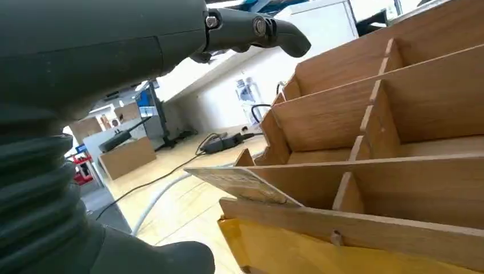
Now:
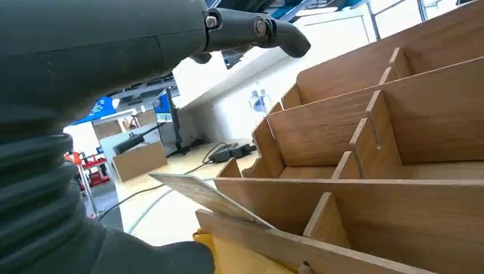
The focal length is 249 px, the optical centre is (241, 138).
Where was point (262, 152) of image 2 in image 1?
[271, 141]
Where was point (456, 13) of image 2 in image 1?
[442, 8]
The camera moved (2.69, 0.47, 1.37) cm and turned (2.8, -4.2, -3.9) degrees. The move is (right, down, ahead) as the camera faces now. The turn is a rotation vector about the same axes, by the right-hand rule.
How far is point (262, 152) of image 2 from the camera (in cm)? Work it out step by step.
Match in image 1: (271, 141)
Lens distortion: small
Without the rotation = (271, 141) rotated by (-2.8, 4.2, 3.9) degrees = (289, 156)
Disparity in x = 289 - 262 = 27 px
Pixels from centre = 289 - 241 = 48 px
Depth = (focal length * move right - pixels from centre * move ahead) / disparity = (249 * 2.69 - 48 * 1.37) / 27 = (669.81 - 65.76) / 27 = 604.05 / 27 = 22.4 cm
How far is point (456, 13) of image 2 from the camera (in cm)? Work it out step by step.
Match in image 1: (442, 8)
Lens distortion: small
Without the rotation = (442, 8) rotated by (-2.8, 4.2, 3.9) degrees = (477, 30)
Disparity in x = 477 - 456 = 21 px
Pixels from centre = 477 - 241 = 236 px
Depth = (focal length * move right - pixels from centre * move ahead) / disparity = (249 * 2.69 - 236 * 1.37) / 21 = (669.81 - 323.32) / 21 = 346.49 / 21 = 16.5 cm
